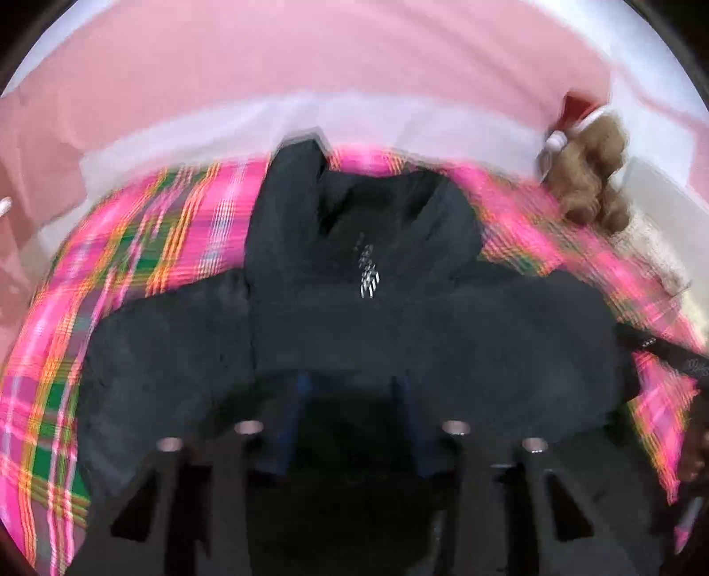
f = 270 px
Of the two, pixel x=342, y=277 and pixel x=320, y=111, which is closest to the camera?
Pixel x=342, y=277.
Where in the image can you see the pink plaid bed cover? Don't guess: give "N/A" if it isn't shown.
x=146, y=248
